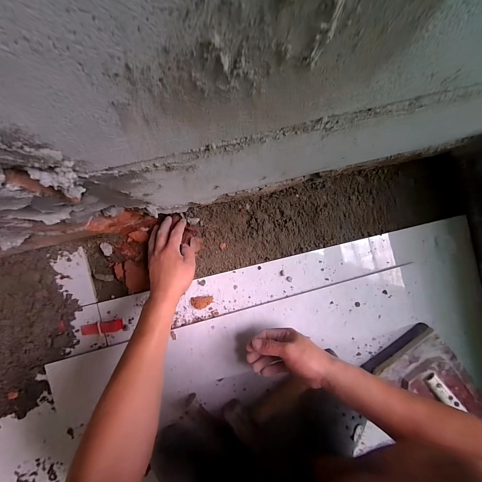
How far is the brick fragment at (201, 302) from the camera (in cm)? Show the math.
Endpoints: (190, 302), (212, 301)
True span: about 4.7 cm
Span in pixels = sqrt((212 - 190)^2 + (302 - 301)^2) = 22 px
Focal length: about 230 px
Distance from the camera = focal length * true span / span in pixels = 230 * 4.7 / 22 = 49.1 cm
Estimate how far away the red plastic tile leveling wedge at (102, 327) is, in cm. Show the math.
Endpoints: (80, 332), (124, 324)
True span: about 9.4 cm
Span in pixels = sqrt((124 - 80)^2 + (332 - 324)^2) = 45 px
Distance from the camera = focal length * true span / span in pixels = 230 * 9.4 / 45 = 48.0 cm
